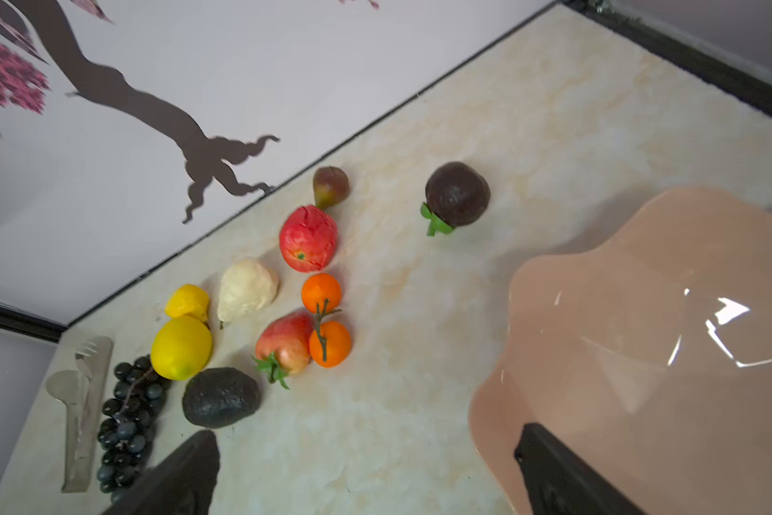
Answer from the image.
Q: Suppose the photo fades out column by column, beginning on the left. Is the avocado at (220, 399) gone before the middle of the picture?
1. no
2. yes
A: 2
Q: Would a leftward sideways sweep of the gripper, in the camera's view, be the direction that could clip the avocado?
1. yes
2. no
A: 1
